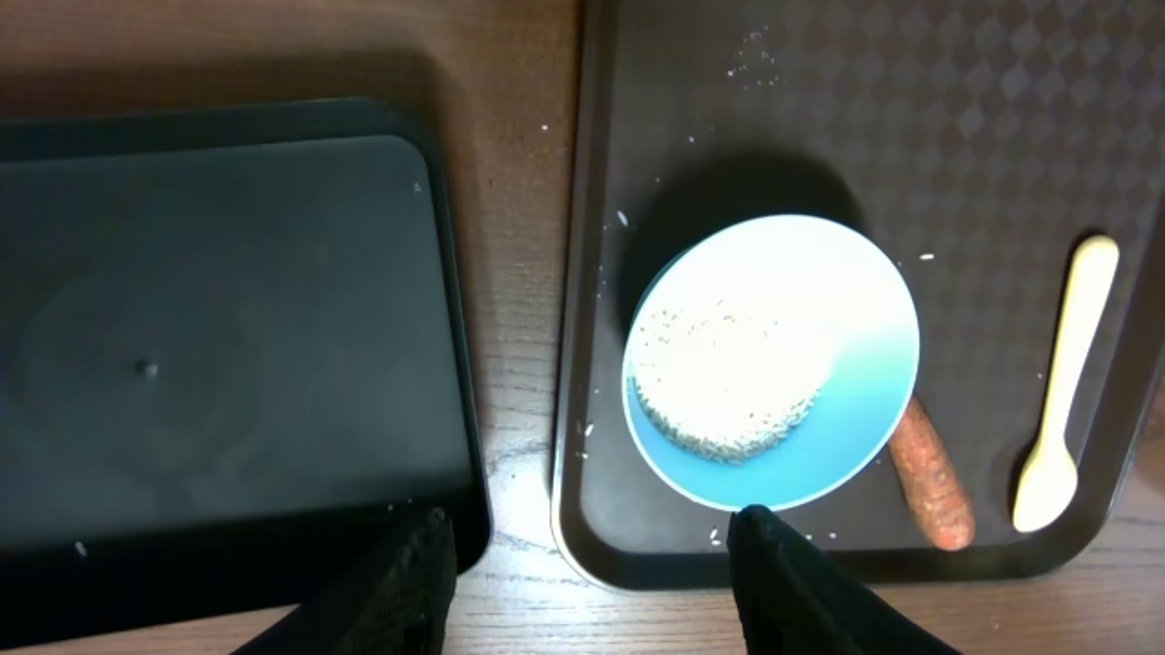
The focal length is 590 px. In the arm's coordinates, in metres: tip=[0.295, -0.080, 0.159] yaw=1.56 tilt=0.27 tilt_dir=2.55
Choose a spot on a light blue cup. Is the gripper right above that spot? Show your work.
Light blue cup: pixel (798, 262)
Going straight down, the gripper lands at: (526, 317)
Gap right in the picture ≈ 0.112 m
Gap up in the picture ≈ 0.025 m
Picture right, in the arm's axes = (cos(yaw), sin(yaw)) = (cos(1.56), sin(1.56)) = (0.011, 1.000)
Picture up, in the arm's axes = (-sin(yaw), cos(yaw)) = (-1.000, 0.011)
Move = gap right · picture right + gap up · picture up = 0.112 · (0.011, 1.000) + 0.025 · (-1.000, 0.011) = (-0.024, 0.112) m
Target = tip + move = (0.295, -0.080) + (-0.024, 0.112) = (0.271, 0.032) m
Length of the move = √((-0.024)² + 0.112²) = 0.115 m
Lined up (within 0.02 m)? 0.115 ≥ 0.02, so no
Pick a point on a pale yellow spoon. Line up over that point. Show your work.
Pale yellow spoon: pixel (1049, 470)
Going straight down, the gripper lands at: (526, 317)
Gap right in the picture ≈ 0.270 m
Gap up in the picture ≈ -0.085 m
Picture right, in the arm's axes = (cos(yaw), sin(yaw)) = (cos(1.56), sin(1.56)) = (0.011, 1.000)
Picture up, in the arm's axes = (-sin(yaw), cos(yaw)) = (-1.000, 0.011)
Move = gap right · picture right + gap up · picture up = 0.270 · (0.011, 1.000) + (-0.085) · (-1.000, 0.011) = (0.088, 0.269) m
Target = tip + move = (0.295, -0.080) + (0.088, 0.269) = (0.383, 0.189) m
Length of the move = √(0.088² + 0.269²) = 0.283 m
Already lined up (within 0.02 m)? 0.283 ≥ 0.02, so no
